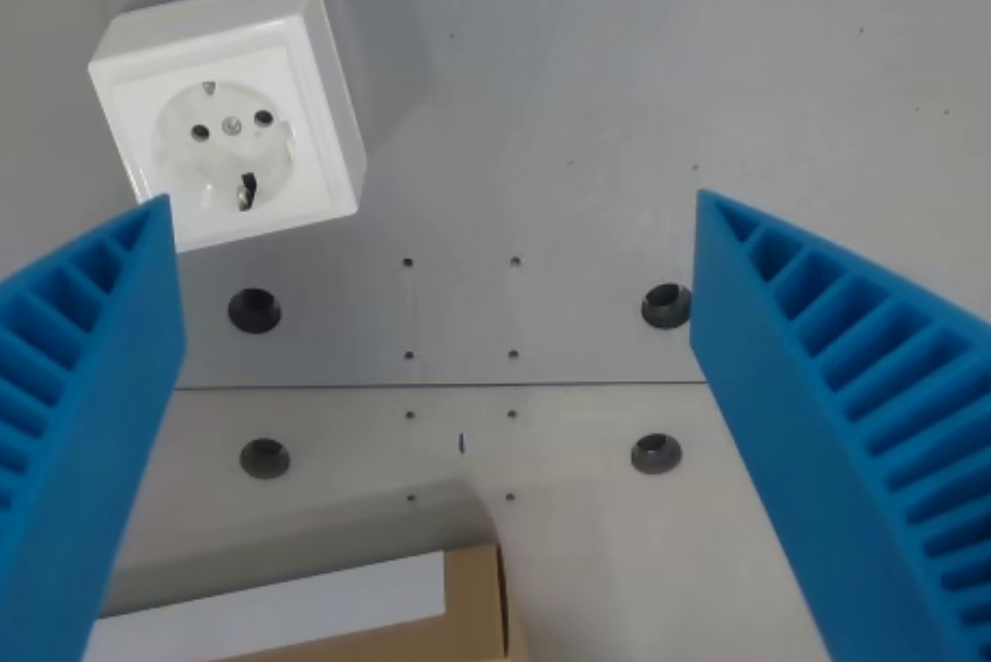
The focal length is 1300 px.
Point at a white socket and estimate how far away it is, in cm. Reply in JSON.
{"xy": [220, 87], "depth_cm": 36.4}
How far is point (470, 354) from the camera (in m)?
0.451
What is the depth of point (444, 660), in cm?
43.3
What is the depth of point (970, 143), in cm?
41.8
